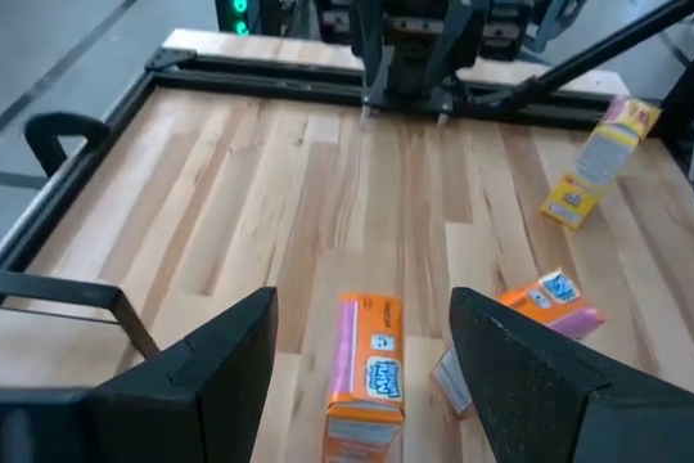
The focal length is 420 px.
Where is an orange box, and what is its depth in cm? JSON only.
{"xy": [364, 410], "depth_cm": 20.8}
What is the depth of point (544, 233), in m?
0.459
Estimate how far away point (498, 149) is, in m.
0.552
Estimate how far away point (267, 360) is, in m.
0.094
